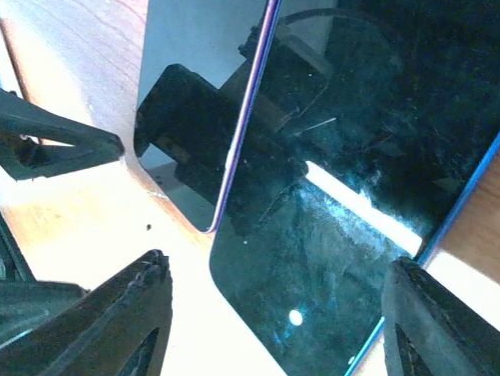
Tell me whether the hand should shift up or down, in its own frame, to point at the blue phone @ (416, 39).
up
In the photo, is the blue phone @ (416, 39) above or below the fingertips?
above
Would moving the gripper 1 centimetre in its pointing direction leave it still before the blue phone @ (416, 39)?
yes
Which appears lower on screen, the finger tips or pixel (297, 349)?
pixel (297, 349)
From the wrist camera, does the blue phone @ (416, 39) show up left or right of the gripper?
right
